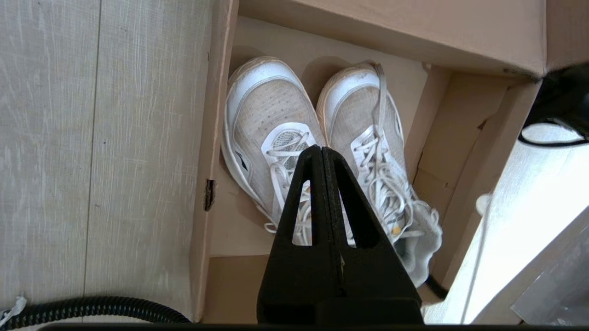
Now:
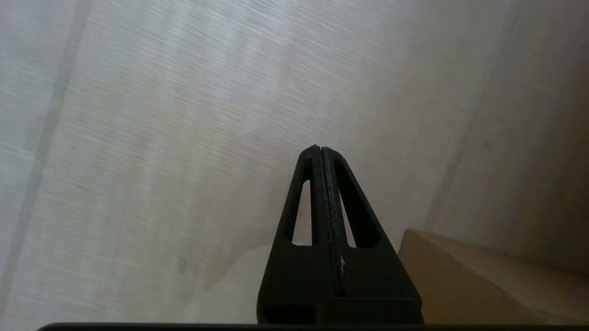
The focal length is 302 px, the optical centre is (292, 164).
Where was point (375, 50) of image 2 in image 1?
out of view
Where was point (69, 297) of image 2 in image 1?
[147, 111]
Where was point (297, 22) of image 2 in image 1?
out of view
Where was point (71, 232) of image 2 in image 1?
[143, 76]
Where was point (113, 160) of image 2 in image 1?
[159, 36]
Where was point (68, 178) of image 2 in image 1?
[137, 47]
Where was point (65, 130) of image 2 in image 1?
[132, 20]
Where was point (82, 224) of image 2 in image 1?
[148, 72]
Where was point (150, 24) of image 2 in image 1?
out of view
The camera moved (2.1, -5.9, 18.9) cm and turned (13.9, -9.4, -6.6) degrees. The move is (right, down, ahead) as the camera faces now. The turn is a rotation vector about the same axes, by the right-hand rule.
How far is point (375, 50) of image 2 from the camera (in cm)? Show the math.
Match in image 1: out of view, so can't triangulate
Depth ≈ 15.8 cm
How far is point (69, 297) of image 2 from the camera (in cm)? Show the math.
Match in image 1: (147, 111)
Lens distortion: small
With the camera's turn undone = (147, 111) rotated by (-13.9, 9.4, 6.6) degrees = (208, 173)
Shift in x = 208 − 69 = 139 px
Pixels from centre = 208 − 292 = -84 px
Depth = (focal length × move right − pixels from centre × move ahead) / shift = (302 × 2.1 − (-84) × 18.9) / 139 = (634.2 − (-1587.6)) / 139 = 2221.8 / 139 = 16.0 cm
